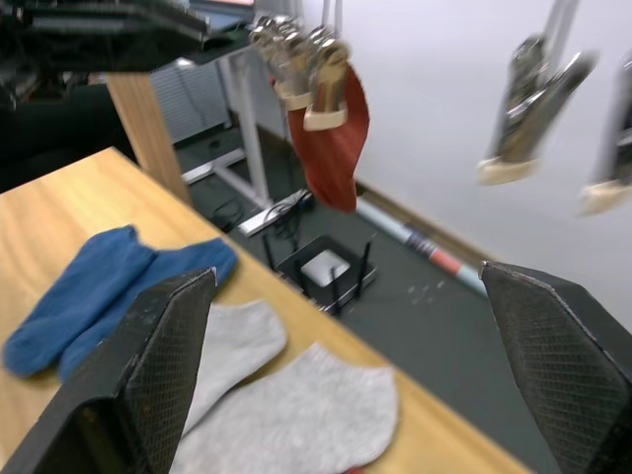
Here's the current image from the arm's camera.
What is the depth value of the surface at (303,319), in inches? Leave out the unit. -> 13.7
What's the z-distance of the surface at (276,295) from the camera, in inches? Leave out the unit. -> 14.4
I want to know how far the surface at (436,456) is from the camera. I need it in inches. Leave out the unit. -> 10.3
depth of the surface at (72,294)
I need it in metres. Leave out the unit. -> 0.363
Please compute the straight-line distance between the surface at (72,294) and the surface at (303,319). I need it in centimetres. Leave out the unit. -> 22.2
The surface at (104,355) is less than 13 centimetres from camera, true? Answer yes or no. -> Yes
